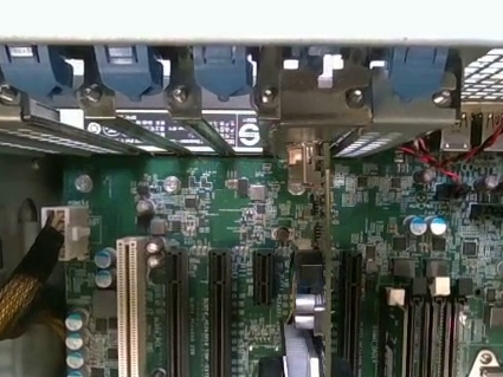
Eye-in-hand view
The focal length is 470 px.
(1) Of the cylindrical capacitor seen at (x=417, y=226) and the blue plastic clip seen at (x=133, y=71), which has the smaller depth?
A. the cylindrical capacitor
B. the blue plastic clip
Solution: B.
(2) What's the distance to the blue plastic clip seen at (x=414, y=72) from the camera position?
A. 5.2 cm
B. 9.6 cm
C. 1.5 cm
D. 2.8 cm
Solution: B.
